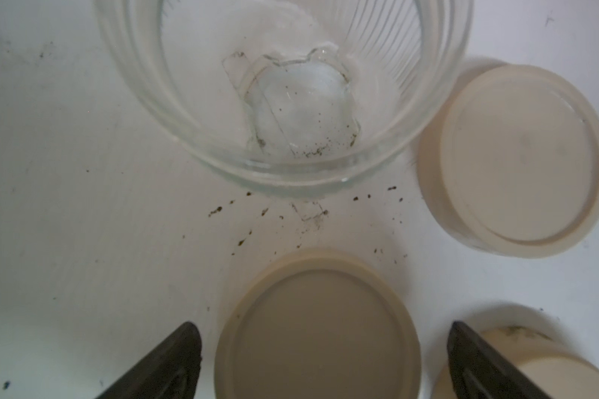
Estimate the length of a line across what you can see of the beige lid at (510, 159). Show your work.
True size ≈ 7.9 cm
Edges: (443, 109), (595, 221)
Apparent size = sqrt((595 - 443)^2 + (221 - 109)^2) = 189 px
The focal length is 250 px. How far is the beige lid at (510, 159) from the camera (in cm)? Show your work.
Depth = focal length * true size / apparent size = 250 * 7.9 / 189 = 10.4 cm
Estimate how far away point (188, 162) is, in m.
0.119
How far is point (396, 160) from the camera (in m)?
0.124
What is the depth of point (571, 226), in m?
0.108
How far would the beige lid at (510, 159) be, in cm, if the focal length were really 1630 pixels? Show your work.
Depth = focal length * true size / apparent size = 1630 * 7.9 / 189 = 68.1 cm
